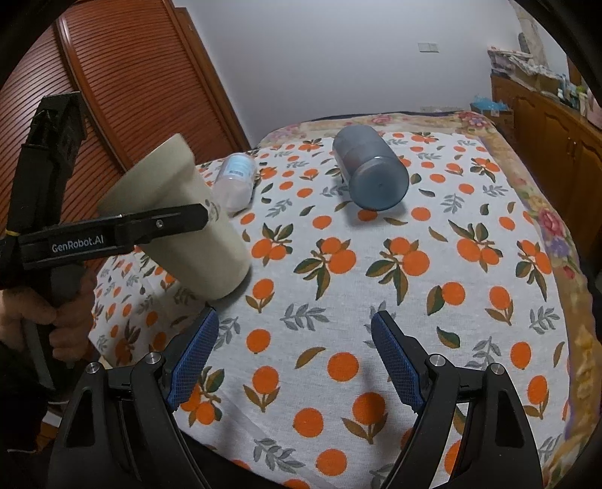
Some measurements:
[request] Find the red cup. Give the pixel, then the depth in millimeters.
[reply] red cup not found
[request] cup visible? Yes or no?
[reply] yes
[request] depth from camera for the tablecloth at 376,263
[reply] 187 millimeters
